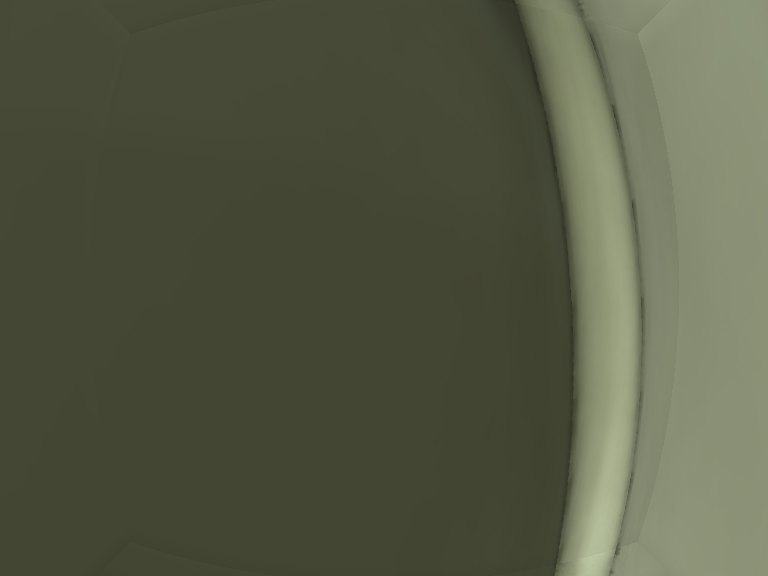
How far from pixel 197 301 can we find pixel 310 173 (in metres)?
0.033

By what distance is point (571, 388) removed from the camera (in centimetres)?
45.3

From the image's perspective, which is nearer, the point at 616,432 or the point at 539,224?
the point at 539,224

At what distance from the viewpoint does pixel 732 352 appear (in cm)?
9.4

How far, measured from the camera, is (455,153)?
0.132 m

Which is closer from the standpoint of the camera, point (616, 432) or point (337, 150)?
point (337, 150)

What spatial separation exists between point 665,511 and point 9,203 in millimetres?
309

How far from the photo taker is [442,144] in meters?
0.122

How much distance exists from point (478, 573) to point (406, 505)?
0.099 metres

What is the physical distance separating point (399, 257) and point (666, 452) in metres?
0.261

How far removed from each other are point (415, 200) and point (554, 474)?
0.362 m

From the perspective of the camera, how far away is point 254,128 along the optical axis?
2.22 inches

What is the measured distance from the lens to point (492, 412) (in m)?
0.149

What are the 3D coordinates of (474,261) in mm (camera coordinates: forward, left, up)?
(139, -34, 10)

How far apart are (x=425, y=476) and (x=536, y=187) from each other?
261mm

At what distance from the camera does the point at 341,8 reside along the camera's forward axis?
78mm

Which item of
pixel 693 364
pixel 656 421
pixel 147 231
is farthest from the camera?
pixel 656 421

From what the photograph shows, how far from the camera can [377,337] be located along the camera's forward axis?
0.271ft

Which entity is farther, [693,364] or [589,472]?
[589,472]

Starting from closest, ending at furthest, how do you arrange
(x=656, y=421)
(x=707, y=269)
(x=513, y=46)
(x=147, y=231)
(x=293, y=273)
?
(x=147, y=231) → (x=293, y=273) → (x=707, y=269) → (x=656, y=421) → (x=513, y=46)

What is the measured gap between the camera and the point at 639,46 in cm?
15.9

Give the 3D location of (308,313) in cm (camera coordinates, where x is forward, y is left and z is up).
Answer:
(6.5, 1.3, -0.5)

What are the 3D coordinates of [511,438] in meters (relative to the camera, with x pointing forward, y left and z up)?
(0.177, -0.066, -0.078)
